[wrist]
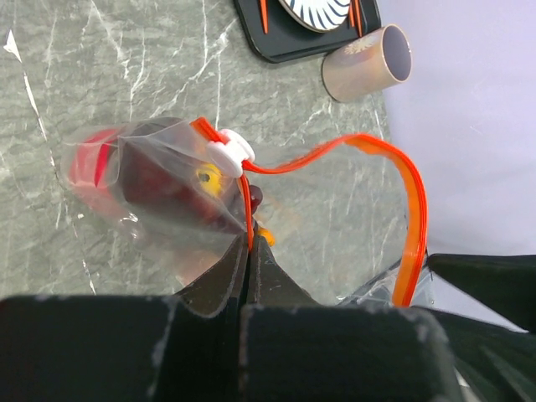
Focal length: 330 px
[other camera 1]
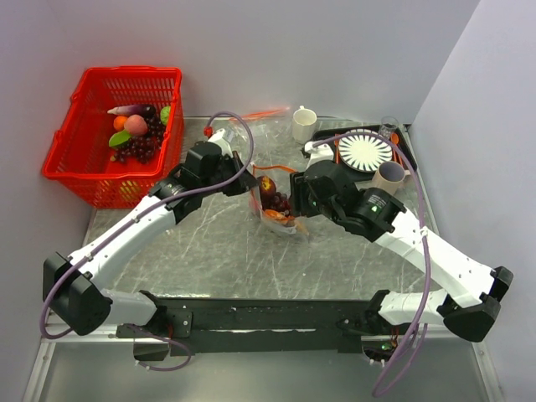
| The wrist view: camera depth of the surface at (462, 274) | 20.6 centimeters |
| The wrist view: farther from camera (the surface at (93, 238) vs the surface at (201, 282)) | The surface at (93, 238) |
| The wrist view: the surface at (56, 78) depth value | 31.0 centimeters |
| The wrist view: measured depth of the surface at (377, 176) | 64.4 centimeters |
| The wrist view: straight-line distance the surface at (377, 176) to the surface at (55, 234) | 54.4 centimeters |
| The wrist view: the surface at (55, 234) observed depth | 30.6 centimeters |
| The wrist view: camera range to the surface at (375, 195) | 63.8 centimeters |
